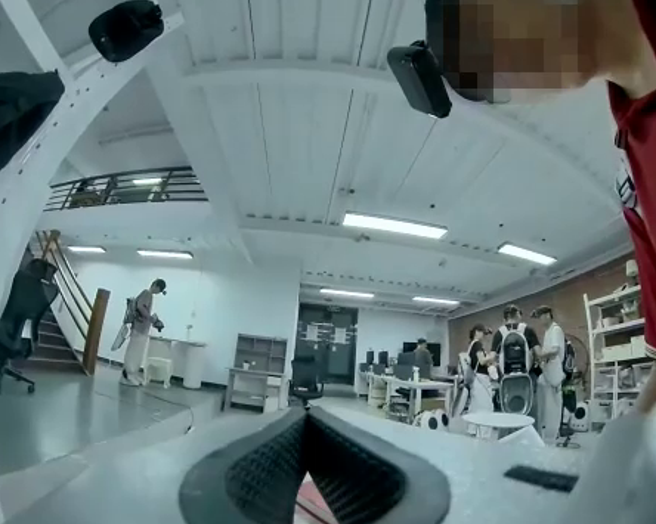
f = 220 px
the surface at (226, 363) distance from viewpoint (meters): 3.28
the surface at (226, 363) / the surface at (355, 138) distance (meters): 3.72
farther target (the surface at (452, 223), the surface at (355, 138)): surface at (452, 223)
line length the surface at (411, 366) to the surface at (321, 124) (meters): 3.50
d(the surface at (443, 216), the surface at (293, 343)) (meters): 3.11
